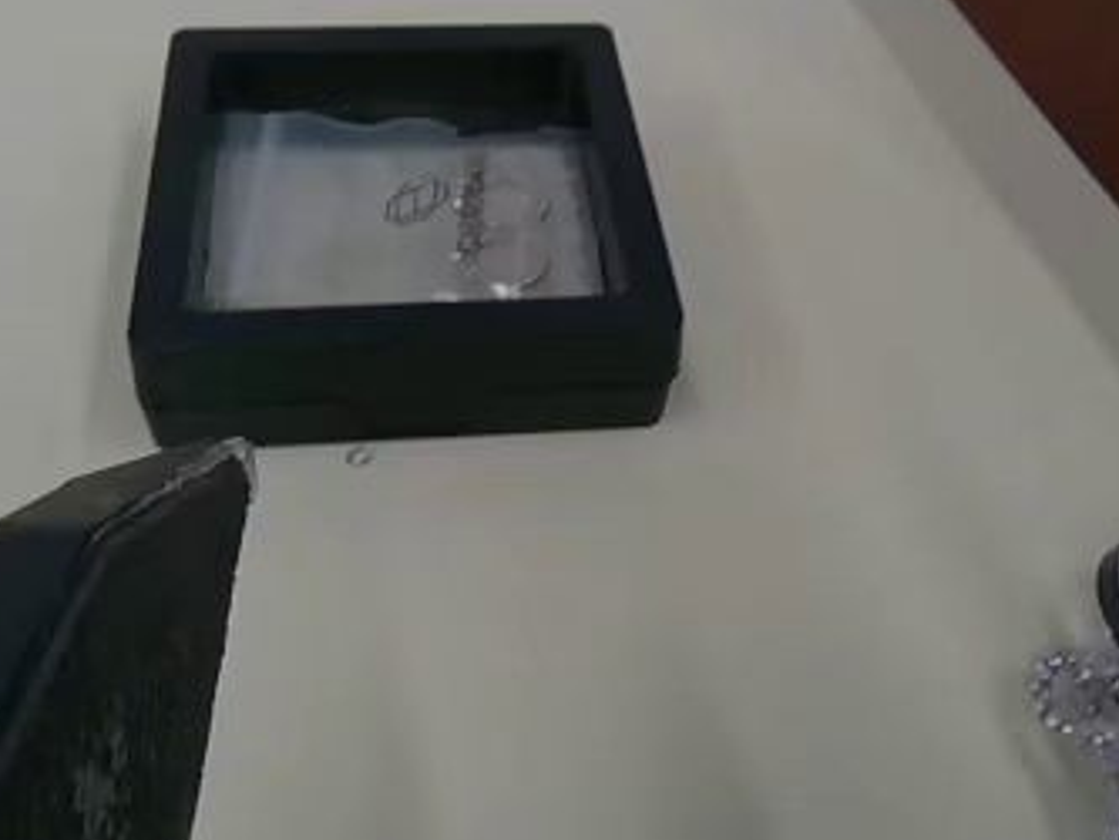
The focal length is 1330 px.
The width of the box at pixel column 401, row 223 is 2.7 inches.
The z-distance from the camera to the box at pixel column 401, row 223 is 7.7 inches.
